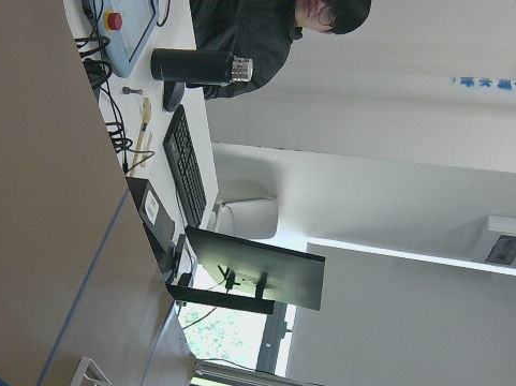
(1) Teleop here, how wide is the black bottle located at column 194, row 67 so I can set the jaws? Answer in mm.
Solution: 70 millimeters
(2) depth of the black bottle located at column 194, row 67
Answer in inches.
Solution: 43.7 inches
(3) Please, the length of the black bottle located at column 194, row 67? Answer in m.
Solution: 0.229 meters
